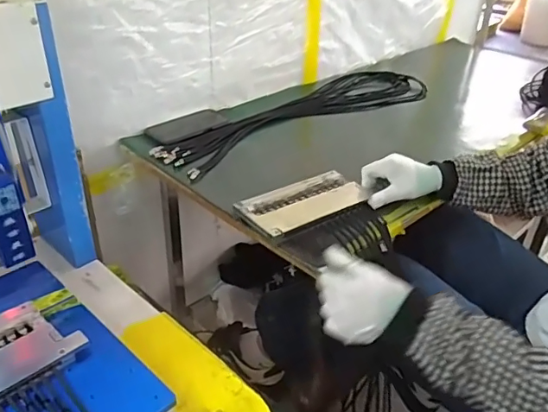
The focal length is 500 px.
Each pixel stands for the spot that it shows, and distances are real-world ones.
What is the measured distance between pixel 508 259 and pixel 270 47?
63.2cm

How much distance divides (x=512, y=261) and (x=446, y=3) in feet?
3.104

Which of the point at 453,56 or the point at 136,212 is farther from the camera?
the point at 453,56

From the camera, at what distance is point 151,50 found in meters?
0.890

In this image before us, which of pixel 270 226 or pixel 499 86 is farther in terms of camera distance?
pixel 499 86

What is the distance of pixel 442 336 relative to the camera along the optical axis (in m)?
0.528

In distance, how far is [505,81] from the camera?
93.93 inches

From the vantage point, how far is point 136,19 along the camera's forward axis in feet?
2.771

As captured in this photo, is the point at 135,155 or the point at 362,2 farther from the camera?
the point at 362,2

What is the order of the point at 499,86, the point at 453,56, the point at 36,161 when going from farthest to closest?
the point at 499,86 → the point at 453,56 → the point at 36,161

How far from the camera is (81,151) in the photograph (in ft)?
2.884

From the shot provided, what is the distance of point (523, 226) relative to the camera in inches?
55.09

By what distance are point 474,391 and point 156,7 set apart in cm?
75.4

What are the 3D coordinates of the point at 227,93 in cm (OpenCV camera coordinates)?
(-9.7, -23.4, 105.5)

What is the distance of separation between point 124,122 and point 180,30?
0.639ft

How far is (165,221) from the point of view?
1.000 meters

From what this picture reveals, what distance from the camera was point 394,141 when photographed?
1354 millimetres

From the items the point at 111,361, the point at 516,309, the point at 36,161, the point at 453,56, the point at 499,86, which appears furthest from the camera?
the point at 499,86

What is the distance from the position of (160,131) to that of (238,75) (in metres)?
0.214

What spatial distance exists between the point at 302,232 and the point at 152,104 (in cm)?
42.3

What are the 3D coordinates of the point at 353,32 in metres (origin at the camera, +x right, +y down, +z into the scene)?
(0.195, -0.428, 1.257)

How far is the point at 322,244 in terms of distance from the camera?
672mm

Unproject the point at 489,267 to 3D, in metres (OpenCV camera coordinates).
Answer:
(0.343, 0.098, 0.805)
